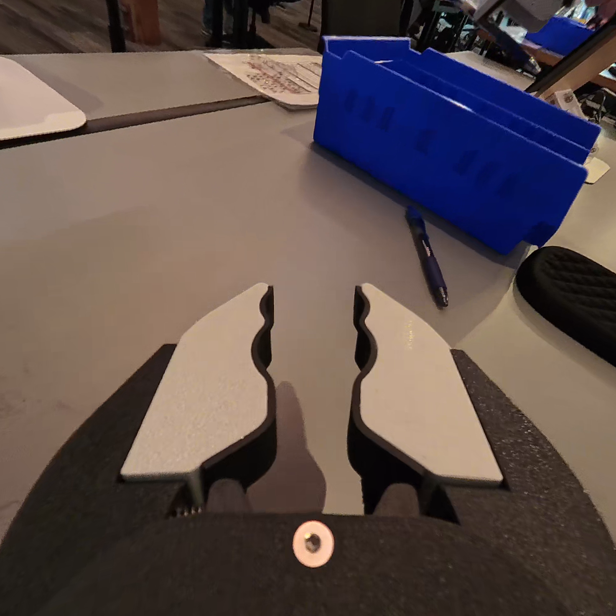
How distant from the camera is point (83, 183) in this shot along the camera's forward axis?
26.6cm

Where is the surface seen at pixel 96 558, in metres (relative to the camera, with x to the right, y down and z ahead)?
(-0.032, 0.038, 0.051)

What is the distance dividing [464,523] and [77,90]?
0.486 m

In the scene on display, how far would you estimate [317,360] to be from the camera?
210 mm

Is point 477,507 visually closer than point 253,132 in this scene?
Yes

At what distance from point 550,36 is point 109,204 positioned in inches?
81.33

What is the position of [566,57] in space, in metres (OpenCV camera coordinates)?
(0.424, -0.409, 0.540)

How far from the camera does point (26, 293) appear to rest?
0.194 meters

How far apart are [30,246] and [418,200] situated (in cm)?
34.6

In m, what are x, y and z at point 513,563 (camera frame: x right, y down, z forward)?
(0.029, 0.037, 0.047)

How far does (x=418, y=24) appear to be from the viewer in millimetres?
4335

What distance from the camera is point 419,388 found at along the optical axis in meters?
0.081

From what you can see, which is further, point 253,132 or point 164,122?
point 253,132

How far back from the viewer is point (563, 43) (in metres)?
1.458

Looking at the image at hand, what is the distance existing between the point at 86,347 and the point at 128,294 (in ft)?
0.134

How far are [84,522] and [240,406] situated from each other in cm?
3.2

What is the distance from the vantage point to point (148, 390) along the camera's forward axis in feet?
0.262

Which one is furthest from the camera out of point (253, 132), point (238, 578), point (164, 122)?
point (253, 132)

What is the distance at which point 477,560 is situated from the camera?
1.87 inches

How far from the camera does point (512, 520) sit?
0.183 ft

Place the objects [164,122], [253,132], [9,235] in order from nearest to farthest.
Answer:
[9,235] < [164,122] < [253,132]

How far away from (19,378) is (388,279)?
0.793 feet

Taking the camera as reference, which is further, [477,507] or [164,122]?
[164,122]
